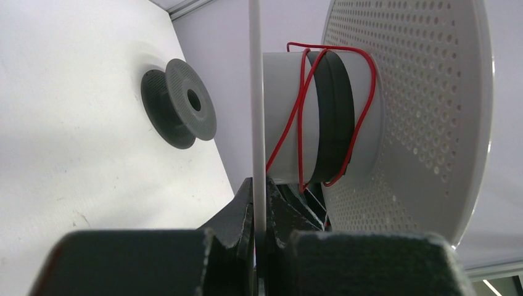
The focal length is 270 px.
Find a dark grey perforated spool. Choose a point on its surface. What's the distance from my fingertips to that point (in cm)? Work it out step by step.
Where the fingertips would meet: pixel (262, 184), depth: about 14.9 cm
Dark grey perforated spool: pixel (187, 107), depth: about 57.9 cm
Ahead = object depth - fingertip depth = 57.9 - 14.9 = 43.0 cm
Right of the fingertips: about -16.7 cm
Down from the fingertips: about -11.2 cm
Distance = sqrt(ahead^2 + right^2 + down^2) = sqrt(43.0^2 + (-16.7)^2 + (-11.2)^2) = 47.5 cm
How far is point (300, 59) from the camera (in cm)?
15.9
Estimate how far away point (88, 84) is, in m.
0.431
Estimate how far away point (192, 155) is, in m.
0.668
